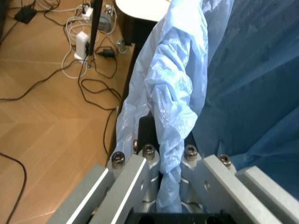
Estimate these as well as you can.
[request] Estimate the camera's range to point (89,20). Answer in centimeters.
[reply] About 144.5 centimeters.
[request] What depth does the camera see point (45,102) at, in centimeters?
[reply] About 93.8 centimeters.
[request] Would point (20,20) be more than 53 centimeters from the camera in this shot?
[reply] Yep.
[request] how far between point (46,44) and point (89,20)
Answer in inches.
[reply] About 17.8 inches.
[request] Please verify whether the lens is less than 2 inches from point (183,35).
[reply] Nope.
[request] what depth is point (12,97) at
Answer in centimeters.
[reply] About 88.5 centimeters.
